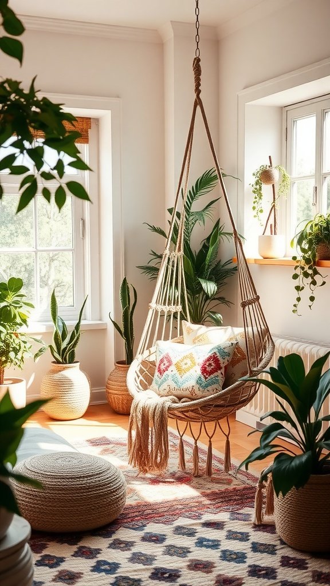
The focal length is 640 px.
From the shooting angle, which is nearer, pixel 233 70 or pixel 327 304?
pixel 327 304

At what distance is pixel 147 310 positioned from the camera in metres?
4.91

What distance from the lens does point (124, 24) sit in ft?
15.0

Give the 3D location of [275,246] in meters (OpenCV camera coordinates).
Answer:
(0.72, -0.30, 4.15)

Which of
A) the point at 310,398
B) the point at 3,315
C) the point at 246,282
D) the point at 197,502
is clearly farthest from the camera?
the point at 3,315

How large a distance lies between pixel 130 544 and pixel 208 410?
31.6 inches

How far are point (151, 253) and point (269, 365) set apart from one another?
4.41 ft

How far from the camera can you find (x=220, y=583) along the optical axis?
2201 mm

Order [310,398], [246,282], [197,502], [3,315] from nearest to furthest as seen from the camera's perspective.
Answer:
1. [310,398]
2. [197,502]
3. [246,282]
4. [3,315]

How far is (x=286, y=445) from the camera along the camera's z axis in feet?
12.8

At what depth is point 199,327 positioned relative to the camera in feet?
12.1

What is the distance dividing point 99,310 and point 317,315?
1.95 metres

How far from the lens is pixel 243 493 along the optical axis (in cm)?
308

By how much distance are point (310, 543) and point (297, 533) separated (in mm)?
58

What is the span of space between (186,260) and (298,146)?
107 cm

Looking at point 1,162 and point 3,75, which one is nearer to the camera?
point 1,162

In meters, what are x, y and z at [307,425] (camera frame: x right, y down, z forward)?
(0.55, 0.51, 2.47)

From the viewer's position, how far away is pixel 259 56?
4230mm

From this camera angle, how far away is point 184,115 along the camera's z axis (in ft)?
15.5

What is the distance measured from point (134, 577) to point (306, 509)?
684 millimetres

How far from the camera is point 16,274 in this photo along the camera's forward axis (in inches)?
190

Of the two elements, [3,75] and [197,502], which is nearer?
[197,502]

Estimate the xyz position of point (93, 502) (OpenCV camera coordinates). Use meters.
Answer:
(-0.29, 0.85, 2.58)
